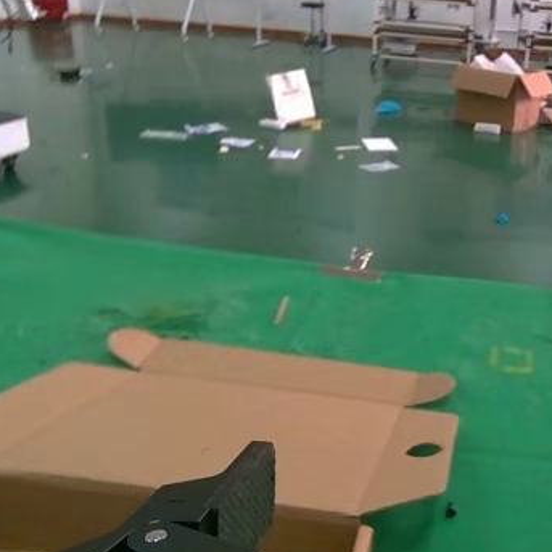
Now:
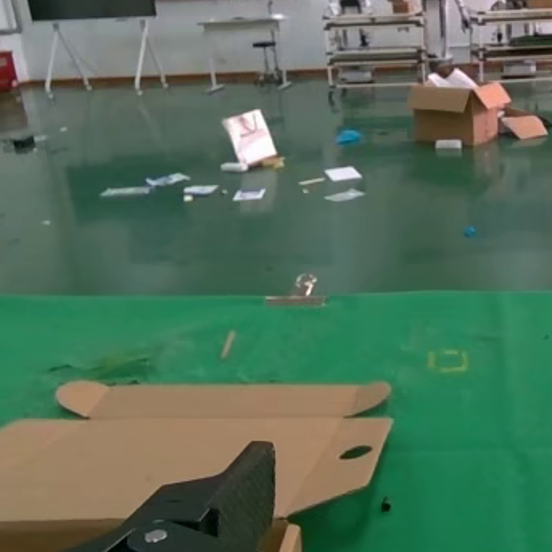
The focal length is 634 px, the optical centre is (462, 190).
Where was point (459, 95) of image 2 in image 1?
[505, 80]
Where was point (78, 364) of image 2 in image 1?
[127, 310]
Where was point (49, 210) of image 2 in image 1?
[87, 143]
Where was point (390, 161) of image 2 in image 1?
[425, 137]
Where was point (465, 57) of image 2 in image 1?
[512, 42]
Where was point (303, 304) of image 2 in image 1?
[358, 278]
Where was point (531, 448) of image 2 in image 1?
out of view
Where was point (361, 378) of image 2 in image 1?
[420, 366]
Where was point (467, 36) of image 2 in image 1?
[516, 21]
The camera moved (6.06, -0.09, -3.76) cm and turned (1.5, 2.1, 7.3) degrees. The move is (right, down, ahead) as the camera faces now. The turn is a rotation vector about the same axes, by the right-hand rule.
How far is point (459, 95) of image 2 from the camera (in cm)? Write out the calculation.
Same point in image 1: (505, 80)
Lens distortion: small
Corrected for the turn = (505, 80) rotated by (-1.5, -2.1, -7.3) degrees = (468, 94)
Disparity in x = 468 - 459 = 9 px, too small to triangulate
Depth by eye ≈ 426.0 cm
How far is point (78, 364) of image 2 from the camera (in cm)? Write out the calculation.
Same point in image 1: (127, 310)
Lens distortion: too large to triangulate
Depth by eye ≈ 64.3 cm
